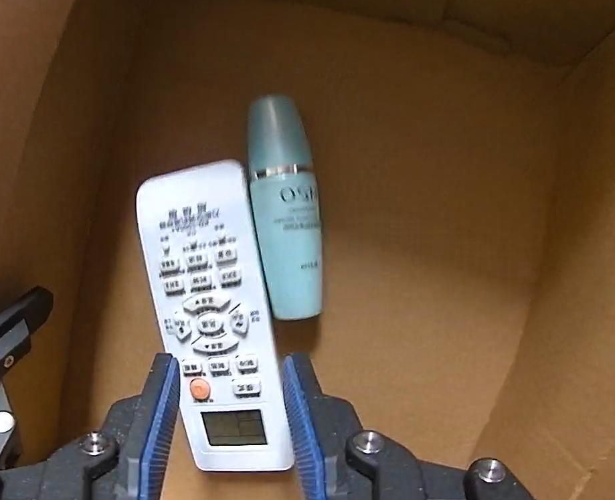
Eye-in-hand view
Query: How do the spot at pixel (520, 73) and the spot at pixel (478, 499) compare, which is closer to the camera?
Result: spot at pixel (478, 499)
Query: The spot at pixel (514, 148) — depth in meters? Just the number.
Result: 0.165
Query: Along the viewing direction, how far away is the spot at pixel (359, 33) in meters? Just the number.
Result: 0.170
